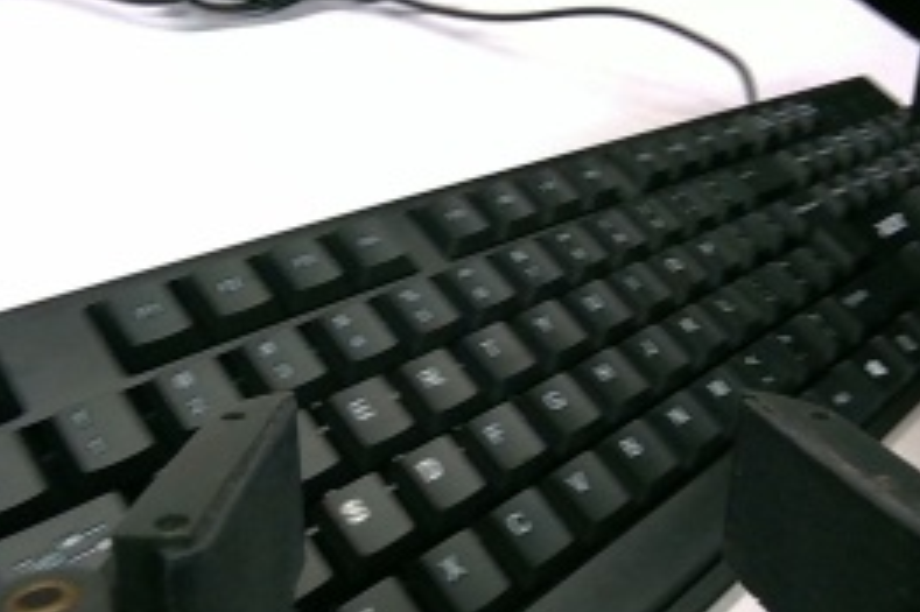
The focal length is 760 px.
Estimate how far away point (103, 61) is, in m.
0.234
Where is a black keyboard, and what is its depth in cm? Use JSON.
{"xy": [522, 326], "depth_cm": 18.9}
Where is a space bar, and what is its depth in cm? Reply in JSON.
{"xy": [599, 606], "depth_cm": 15.1}
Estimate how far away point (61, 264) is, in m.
0.183
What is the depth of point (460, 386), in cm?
17.0
